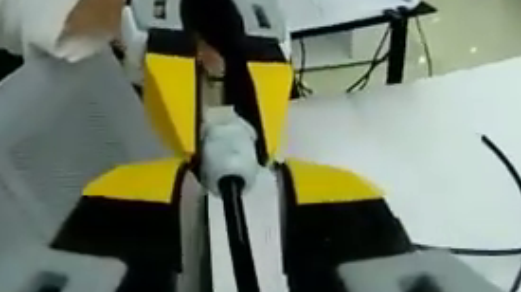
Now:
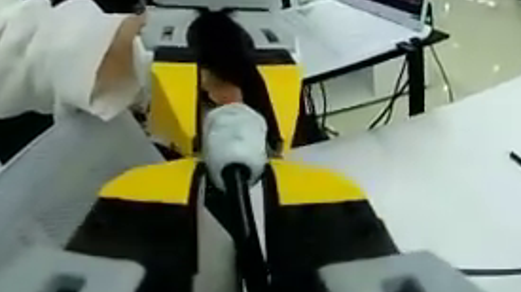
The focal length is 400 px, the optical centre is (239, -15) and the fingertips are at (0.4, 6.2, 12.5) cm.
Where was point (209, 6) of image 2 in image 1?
out of view
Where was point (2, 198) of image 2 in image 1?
out of view
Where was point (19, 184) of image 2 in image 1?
out of view
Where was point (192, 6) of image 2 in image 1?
out of view
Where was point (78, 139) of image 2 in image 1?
[48, 83]
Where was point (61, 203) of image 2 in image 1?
[33, 135]
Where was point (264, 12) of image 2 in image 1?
out of view
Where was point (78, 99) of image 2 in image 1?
[45, 41]
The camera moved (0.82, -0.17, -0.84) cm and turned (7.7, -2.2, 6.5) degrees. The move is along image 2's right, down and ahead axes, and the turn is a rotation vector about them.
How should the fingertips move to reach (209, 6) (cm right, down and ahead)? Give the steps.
Match in image 1: out of view, so can't triangulate
Depth by eye ≈ 25.5 cm
Right of the camera = (x - centre x) * depth / focal length = (209 - 239) * 25.5 / 400 = -1.9 cm
Down from the camera = (y - centre y) * depth / focal length = (6 - (-15)) * 25.5 / 400 = 1.3 cm
Offset = (right, down, depth) - fingertips = (-1.9, 1.3, 25.5) - (0.4, 6.2, 12.5) = (-2.3, -4.9, 13.0) cm
Is that point where the fingertips would close? no
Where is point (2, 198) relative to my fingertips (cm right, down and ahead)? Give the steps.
Match in image 1: out of view, so can't triangulate
Depth by eye ≈ 19.9 cm
Right of the camera ≈ -15.3 cm
Down from the camera ≈ 13.8 cm
Offset = (right, down, depth) - fingertips = (-15.3, 13.8, 19.9) - (0.4, 6.2, 12.5) = (-15.7, 7.6, 7.4) cm
Is that point where the fingertips would close? no
